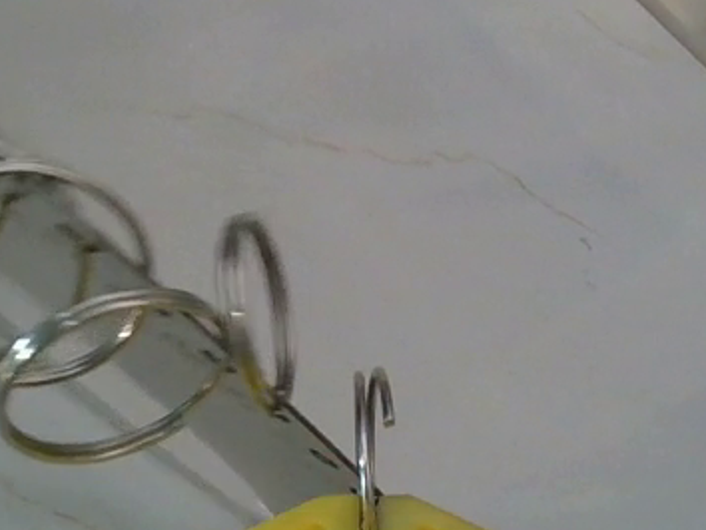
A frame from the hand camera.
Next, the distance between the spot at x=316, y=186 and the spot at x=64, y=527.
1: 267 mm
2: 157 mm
2
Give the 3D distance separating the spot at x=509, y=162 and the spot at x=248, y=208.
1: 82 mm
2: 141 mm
2
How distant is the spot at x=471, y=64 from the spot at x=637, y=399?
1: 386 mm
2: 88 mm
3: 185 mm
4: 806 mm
3
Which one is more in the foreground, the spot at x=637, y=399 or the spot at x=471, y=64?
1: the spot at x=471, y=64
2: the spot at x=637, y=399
2
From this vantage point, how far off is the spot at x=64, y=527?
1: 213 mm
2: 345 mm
1
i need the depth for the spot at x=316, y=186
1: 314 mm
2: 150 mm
1
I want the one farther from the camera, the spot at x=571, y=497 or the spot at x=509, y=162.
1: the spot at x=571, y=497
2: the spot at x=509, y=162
2
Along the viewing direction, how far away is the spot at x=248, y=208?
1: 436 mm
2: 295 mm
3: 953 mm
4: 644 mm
2
